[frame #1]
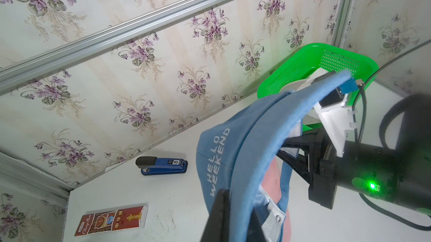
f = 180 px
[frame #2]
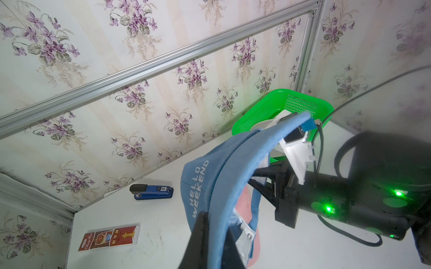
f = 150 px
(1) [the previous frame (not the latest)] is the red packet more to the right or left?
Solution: left
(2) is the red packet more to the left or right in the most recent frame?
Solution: left
